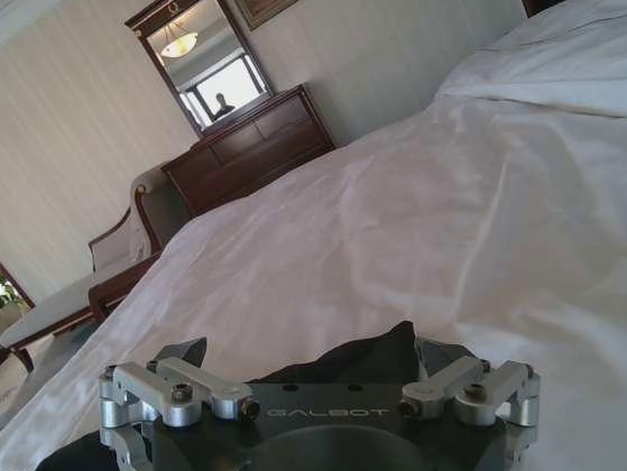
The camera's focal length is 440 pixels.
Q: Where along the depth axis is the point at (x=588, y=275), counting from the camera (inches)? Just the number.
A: 14.4
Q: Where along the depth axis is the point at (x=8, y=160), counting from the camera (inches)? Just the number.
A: 142.6
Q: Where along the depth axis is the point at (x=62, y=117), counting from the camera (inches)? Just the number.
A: 137.4
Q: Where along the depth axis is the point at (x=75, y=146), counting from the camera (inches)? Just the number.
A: 140.6
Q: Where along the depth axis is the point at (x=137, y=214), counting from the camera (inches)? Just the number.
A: 116.0
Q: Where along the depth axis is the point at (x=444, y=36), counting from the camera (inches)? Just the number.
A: 126.3
